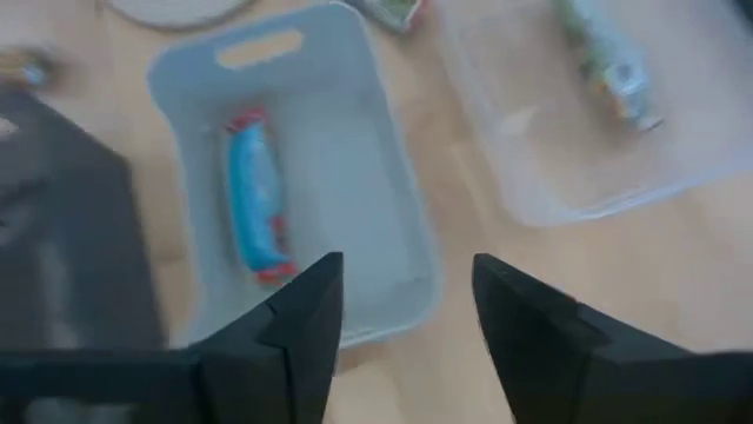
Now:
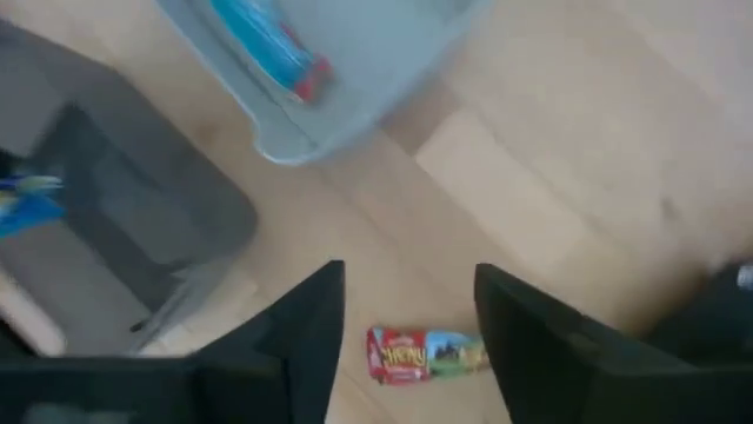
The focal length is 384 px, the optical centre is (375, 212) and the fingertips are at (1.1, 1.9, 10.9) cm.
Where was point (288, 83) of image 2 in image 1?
[254, 267]
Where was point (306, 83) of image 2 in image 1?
[271, 274]
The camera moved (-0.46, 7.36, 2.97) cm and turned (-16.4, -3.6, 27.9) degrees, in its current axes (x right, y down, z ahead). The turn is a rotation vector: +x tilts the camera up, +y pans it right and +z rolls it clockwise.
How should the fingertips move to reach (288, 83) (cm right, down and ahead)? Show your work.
In image 1: (254, 267)
Lens distortion: small
Corrected for the turn = (254, 267) rotated by (16.4, 3.6, -27.9) degrees = (294, 204)
Parallax in y = 204 − 83 = 121 px
Pixels from centre = 204 − 212 = -8 px
Depth = (focal length × move down − pixels from centre × move ahead) ÷ parallax = (384 × 7.36 − (-8) × 2.97) ÷ 121 = (2826.24 − (-23.76)) ÷ 121 = 2850 ÷ 121 = 23.6 cm
Right of the camera = (x − centre x) × depth ÷ focal length = (288 − 375) × 23.6 ÷ 384 = -5.3 cm
Down from the camera = (y − centre y) × depth ÷ focal length = (83 − 212) × 23.6 ÷ 384 = -7.9 cm
Offset = (right, down, depth) − fingertips = (-5.3, -7.9, 23.6) − (1.1, 1.9, 10.9) = (-6.4, -9.8, 12.7) cm
Between the fingers? no
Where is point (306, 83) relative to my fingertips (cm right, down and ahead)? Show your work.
In image 1: (271, 274)
Lens distortion: small
Corrected for the turn = (271, 274) rotated by (16.4, 3.6, -27.9) degrees = (311, 202)
Parallax in y = 202 − 83 = 119 px
Pixels from centre = 202 − 212 = -10 px
Depth = (focal length × move down − pixels from centre × move ahead) ÷ parallax = (384 × 7.36 − (-10) × 2.97) ÷ 119 = (2826.24 − (-29.7)) ÷ 119 = 2855.94 ÷ 119 = 24.0 cm
Right of the camera = (x − centre x) × depth ÷ focal length = (306 − 375) × 24.0 ÷ 384 = -4.3 cm
Down from the camera = (y − centre y) × depth ÷ focal length = (83 − 212) × 24.0 ÷ 384 = -8.1 cm
Offset = (right, down, depth) − fingertips = (-4.3, -8.1, 24.0) − (1.1, 1.9, 10.9) = (-5.4, -10.0, 13.1) cm
Between the fingers? no
